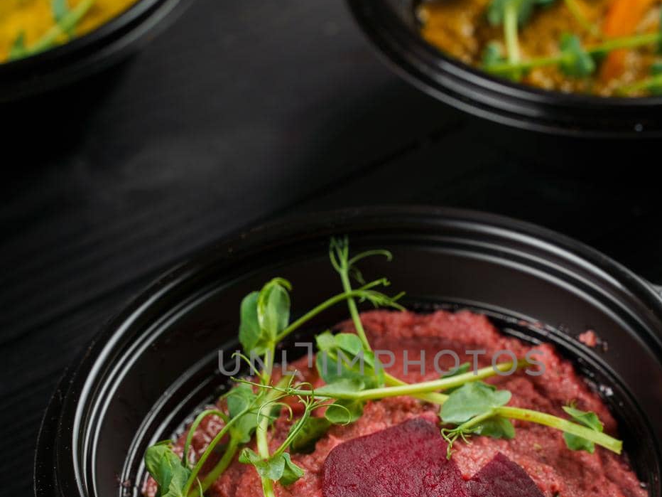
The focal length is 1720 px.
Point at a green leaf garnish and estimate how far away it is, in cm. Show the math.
Pixel: (265, 316)
Endpoints: (249, 355), (280, 276)
Apparent span = √((280 − 249)² + (355 − 276)²) = 85 px
Physical span ≈ 2.0 cm
Depth = focal length × physical span / apparent span = 1720 × 2.0 / 85 = 40.5 cm
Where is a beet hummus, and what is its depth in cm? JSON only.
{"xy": [538, 450], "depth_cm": 39.5}
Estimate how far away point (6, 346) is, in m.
0.476
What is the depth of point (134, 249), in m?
0.502
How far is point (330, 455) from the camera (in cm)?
38.9
